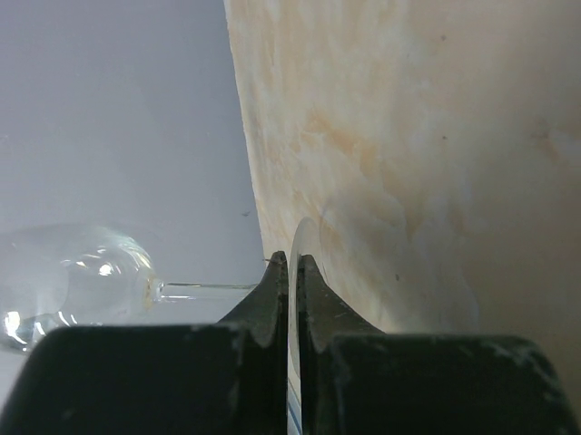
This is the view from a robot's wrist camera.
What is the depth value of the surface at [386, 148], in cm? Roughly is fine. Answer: Approx. 10 centimetres.
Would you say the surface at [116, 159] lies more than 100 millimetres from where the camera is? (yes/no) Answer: Yes.
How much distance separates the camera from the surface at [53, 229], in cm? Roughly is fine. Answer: Approx. 33 centimetres.
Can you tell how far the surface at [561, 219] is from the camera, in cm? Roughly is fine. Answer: Approx. 6 centimetres.
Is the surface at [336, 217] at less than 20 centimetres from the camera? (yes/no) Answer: Yes.
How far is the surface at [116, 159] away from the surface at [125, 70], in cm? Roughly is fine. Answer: Approx. 8 centimetres.
